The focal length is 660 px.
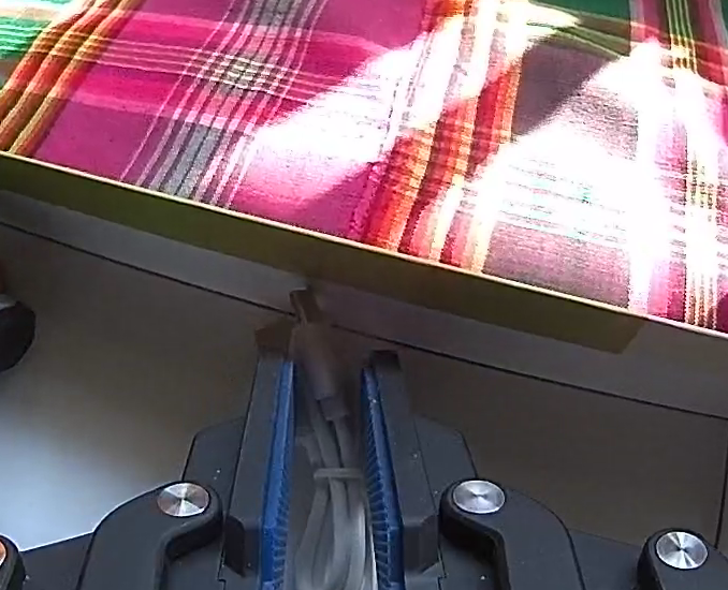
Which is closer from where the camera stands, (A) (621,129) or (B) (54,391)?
(B) (54,391)

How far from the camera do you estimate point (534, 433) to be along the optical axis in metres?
0.133

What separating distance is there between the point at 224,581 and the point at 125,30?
0.184 m

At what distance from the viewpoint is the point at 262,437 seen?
9.1 centimetres

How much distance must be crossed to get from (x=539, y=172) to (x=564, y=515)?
0.087 metres

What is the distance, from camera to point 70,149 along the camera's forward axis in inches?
6.75

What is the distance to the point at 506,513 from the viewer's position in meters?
0.077

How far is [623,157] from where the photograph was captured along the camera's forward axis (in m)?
0.169

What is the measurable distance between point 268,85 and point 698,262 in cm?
12.8

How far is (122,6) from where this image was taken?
0.202m

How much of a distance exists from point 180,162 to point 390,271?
0.081m

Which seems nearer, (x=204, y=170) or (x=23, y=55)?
(x=204, y=170)

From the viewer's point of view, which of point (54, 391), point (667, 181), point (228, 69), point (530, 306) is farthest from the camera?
point (228, 69)

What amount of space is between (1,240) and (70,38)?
0.267ft

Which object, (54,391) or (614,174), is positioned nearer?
(54,391)

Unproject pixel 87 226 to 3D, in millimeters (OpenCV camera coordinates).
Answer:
(-63, -14, 141)

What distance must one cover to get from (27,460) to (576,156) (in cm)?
15.6

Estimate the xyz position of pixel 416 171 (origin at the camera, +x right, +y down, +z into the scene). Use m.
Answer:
(0.013, -0.032, 0.167)

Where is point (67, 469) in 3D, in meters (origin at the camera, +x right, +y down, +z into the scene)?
(-0.063, 0.040, 0.131)

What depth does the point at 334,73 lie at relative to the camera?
184 mm

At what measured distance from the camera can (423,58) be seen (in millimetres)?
186

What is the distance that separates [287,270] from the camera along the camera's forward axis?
0.128 m

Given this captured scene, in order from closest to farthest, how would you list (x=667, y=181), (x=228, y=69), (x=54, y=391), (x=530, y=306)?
(x=530, y=306)
(x=54, y=391)
(x=667, y=181)
(x=228, y=69)
